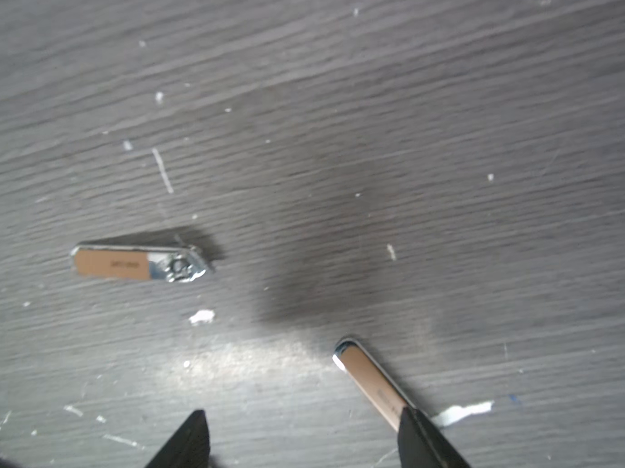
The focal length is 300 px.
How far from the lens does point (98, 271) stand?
5.02 inches

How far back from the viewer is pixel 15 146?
12.3cm

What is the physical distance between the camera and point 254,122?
11.4 cm

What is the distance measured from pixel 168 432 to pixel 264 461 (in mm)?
46

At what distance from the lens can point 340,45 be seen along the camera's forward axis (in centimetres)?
10.8

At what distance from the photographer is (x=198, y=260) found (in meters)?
0.123

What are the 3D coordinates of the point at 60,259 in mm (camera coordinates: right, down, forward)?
(-106, 10, 129)

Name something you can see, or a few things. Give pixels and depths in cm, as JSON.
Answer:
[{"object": "small brown clipper", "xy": [141, 261], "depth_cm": 12.5}]

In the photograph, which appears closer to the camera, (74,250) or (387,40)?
(387,40)

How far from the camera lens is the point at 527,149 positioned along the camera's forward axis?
0.107 m

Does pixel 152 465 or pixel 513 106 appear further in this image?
pixel 513 106

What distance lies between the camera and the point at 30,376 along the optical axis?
5.45 inches

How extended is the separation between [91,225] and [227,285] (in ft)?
0.196

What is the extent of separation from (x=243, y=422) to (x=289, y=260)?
7.3cm

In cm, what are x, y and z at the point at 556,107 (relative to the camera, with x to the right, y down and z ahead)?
(8.3, -4.0, 10.4)

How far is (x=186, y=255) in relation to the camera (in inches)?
4.85

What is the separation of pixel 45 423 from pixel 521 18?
249mm

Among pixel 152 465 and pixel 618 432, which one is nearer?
pixel 152 465
